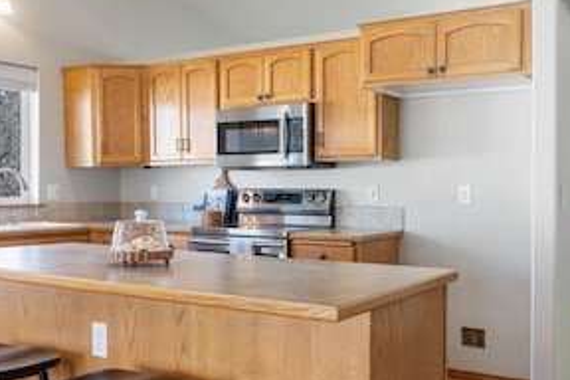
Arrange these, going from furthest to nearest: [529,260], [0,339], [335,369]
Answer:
1. [529,260]
2. [0,339]
3. [335,369]

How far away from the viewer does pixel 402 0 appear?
5353mm

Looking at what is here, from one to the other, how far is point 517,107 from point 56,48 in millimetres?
3392

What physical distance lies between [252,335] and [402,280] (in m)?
0.45

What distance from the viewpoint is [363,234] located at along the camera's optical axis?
3992 millimetres

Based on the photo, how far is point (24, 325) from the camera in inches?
97.4

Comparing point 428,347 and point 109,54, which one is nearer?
point 428,347

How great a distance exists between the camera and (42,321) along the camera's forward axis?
2.42 m

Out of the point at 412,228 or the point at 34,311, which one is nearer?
the point at 34,311

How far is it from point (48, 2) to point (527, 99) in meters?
3.50

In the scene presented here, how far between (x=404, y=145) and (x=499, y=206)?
693 millimetres

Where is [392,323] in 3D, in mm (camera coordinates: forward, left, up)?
(1873, -289, -362)

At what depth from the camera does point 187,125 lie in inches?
195

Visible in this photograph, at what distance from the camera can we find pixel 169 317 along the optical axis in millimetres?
2098

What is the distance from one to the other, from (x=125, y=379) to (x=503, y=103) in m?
2.87

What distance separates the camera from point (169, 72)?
507 centimetres

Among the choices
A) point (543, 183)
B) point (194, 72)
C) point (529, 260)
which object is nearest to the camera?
point (543, 183)

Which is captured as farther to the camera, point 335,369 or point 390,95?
point 390,95

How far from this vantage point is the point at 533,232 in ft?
11.0

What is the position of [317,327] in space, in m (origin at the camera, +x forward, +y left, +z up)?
(1.83, -0.08, -0.37)

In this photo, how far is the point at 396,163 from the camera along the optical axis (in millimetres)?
4380

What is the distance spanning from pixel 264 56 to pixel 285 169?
2.60 ft

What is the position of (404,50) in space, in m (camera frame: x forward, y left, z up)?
(3.79, -0.66, 0.77)
